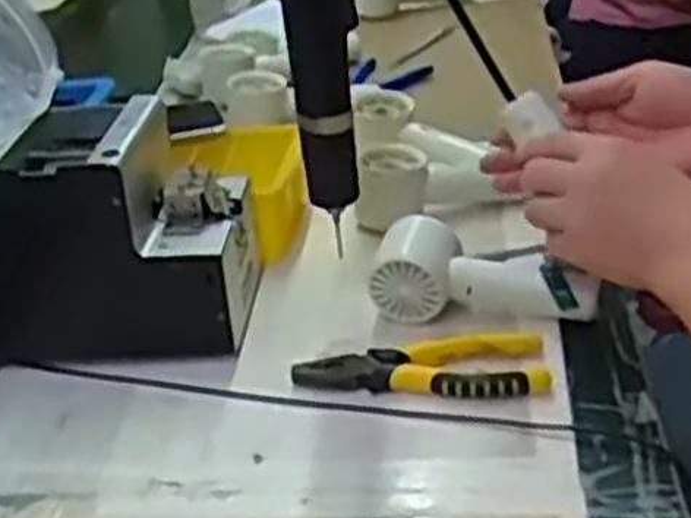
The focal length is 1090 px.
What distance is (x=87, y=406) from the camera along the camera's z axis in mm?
684

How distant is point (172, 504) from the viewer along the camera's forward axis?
1.977 ft

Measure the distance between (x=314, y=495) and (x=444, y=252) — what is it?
0.642 feet

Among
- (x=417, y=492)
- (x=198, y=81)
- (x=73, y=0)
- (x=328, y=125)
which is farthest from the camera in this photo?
(x=73, y=0)

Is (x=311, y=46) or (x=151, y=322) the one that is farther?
(x=151, y=322)

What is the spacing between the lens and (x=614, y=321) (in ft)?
2.39

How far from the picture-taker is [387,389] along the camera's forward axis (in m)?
0.66

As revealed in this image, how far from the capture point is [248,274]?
748 millimetres

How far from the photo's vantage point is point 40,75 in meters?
0.71

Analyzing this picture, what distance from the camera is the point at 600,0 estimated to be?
173.7 centimetres

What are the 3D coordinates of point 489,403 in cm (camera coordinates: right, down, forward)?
(8.4, 8.4, 64.5)

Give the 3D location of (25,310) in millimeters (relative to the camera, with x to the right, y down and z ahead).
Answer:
(-209, 34, 708)

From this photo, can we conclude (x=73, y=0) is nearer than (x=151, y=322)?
No

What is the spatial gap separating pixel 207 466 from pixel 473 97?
0.61 m

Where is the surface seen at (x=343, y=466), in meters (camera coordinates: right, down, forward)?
(-0.001, 0.115, 0.615)

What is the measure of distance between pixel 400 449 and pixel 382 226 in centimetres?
25.7

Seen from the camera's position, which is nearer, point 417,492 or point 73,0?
point 417,492

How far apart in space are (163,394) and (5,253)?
135 mm

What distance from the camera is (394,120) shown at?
2.993ft

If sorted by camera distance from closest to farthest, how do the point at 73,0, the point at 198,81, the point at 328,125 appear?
the point at 328,125 < the point at 198,81 < the point at 73,0

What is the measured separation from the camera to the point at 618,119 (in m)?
0.71

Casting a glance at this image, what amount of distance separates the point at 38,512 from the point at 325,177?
259 mm

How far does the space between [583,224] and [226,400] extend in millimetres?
239
